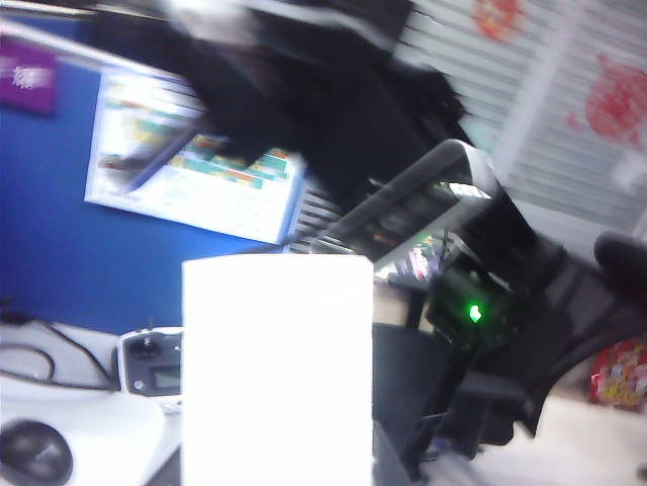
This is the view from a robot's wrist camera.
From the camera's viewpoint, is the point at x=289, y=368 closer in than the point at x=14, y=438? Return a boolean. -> True
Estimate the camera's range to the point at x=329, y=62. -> 6.3 inches.
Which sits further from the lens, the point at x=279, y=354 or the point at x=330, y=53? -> The point at x=330, y=53.
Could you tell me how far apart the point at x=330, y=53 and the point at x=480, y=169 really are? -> 2.8 inches.
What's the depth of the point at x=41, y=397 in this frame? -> 23.1 inches.
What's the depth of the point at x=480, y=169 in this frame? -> 7.0 inches.
